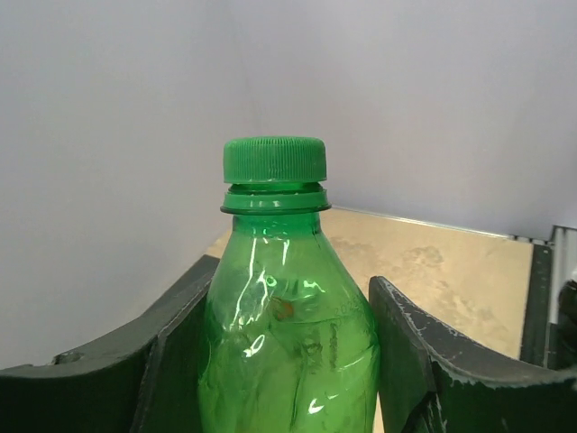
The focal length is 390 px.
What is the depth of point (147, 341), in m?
0.082
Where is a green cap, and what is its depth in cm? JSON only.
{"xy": [270, 162], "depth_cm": 10.2}
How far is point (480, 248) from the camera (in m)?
0.826
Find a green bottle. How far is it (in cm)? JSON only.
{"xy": [290, 363], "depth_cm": 9.7}
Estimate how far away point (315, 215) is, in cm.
11.3
